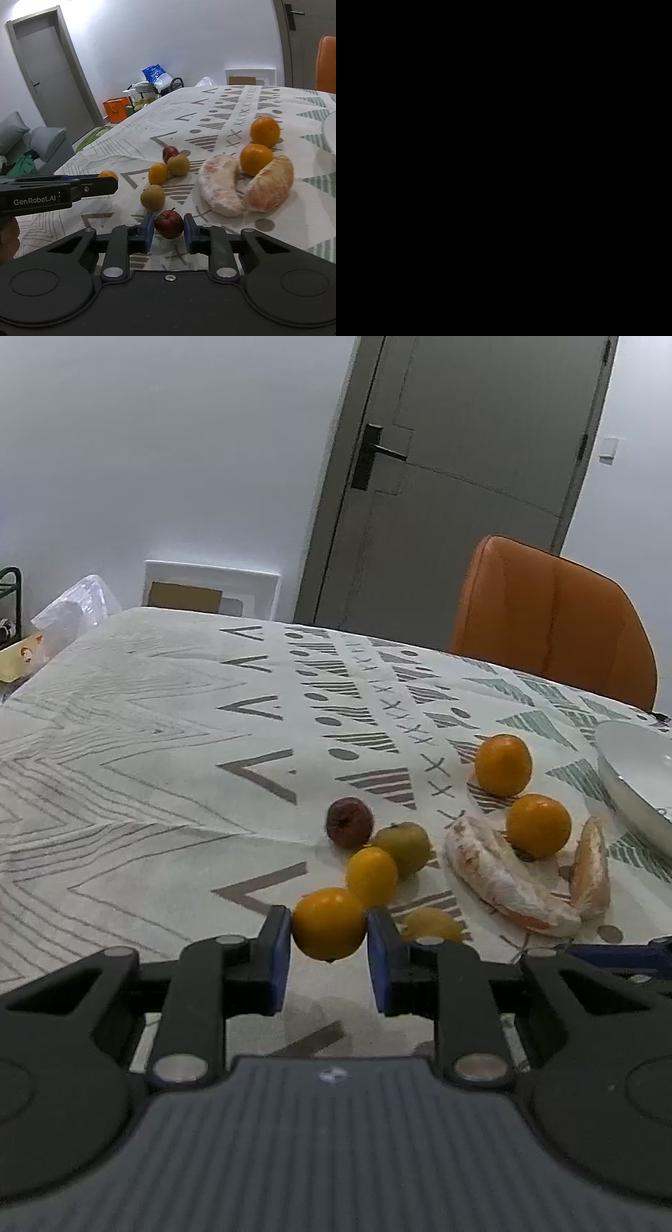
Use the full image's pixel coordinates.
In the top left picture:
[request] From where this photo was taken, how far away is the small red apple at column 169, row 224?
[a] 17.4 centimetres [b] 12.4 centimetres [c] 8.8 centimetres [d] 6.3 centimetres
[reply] [b]
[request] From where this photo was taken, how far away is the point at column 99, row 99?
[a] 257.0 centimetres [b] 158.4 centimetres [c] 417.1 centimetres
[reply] [a]
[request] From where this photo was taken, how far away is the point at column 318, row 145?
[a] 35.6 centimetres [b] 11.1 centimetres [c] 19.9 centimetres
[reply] [c]
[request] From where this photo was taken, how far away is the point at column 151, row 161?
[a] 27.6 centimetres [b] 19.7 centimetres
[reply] [a]
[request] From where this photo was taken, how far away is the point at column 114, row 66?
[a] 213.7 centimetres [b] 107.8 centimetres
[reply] [a]
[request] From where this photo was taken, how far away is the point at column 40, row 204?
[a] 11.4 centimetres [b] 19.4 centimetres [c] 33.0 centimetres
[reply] [a]
